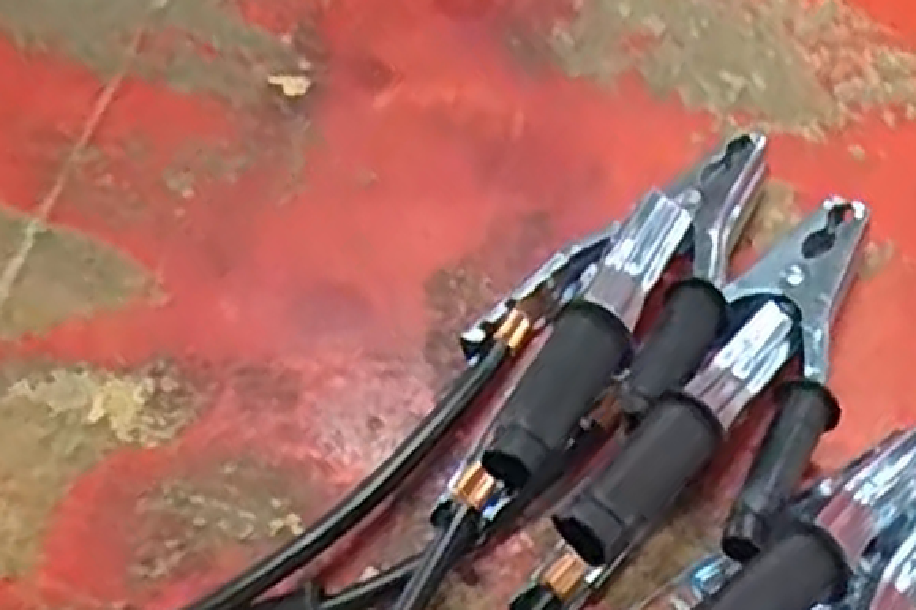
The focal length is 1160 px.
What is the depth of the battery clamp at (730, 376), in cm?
36.1
